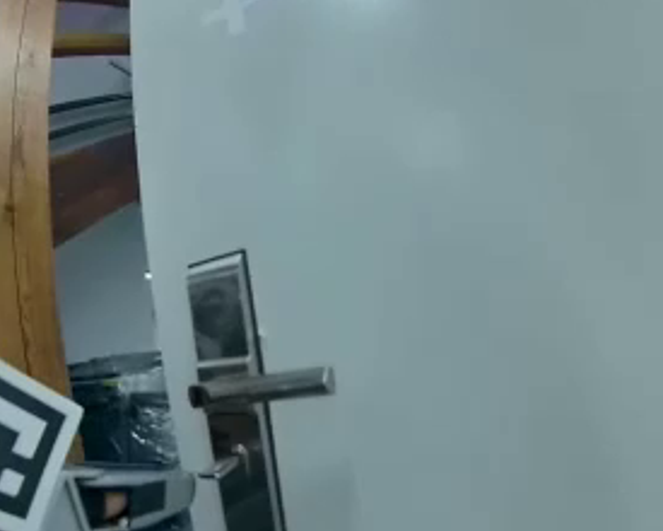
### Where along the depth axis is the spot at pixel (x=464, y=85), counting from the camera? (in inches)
11.5in.

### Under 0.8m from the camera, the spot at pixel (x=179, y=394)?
Yes.

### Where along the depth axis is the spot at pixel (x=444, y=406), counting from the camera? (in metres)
0.264m.

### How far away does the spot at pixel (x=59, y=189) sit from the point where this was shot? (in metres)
0.720m.

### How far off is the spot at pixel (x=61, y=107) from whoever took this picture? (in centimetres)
210.6cm.

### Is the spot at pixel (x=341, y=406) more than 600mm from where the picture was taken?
No.

